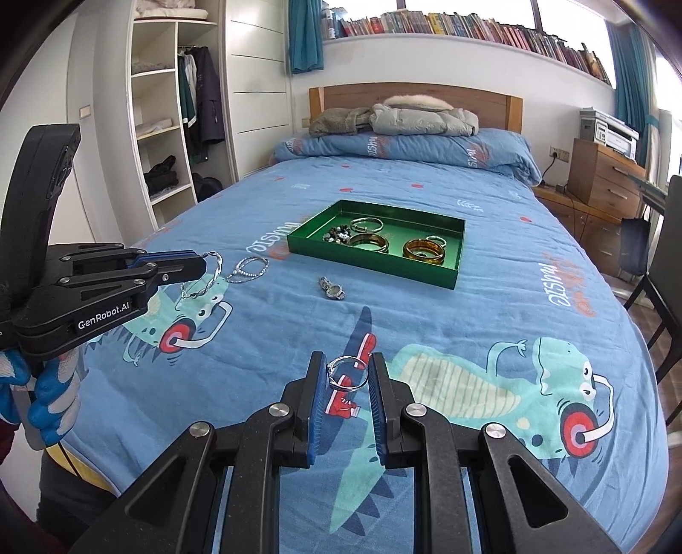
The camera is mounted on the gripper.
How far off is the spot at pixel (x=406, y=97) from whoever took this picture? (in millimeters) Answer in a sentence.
The range from the camera to the spot at pixel (x=406, y=97) is 1226 mm.

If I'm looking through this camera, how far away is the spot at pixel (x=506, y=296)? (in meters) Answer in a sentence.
The depth of the spot at pixel (x=506, y=296) is 0.350 m.

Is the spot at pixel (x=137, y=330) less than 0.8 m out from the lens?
Yes

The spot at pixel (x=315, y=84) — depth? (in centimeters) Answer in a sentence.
The camera sees the spot at pixel (x=315, y=84) at a depth of 160.1 cm.

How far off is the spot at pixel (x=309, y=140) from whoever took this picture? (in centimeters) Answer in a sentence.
The distance between the lens and the spot at pixel (x=309, y=140) is 138.8 cm.

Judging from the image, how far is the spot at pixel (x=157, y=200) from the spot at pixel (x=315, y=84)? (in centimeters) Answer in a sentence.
The direct distance between the spot at pixel (x=157, y=200) and the spot at pixel (x=315, y=84) works out to 148.1 cm.

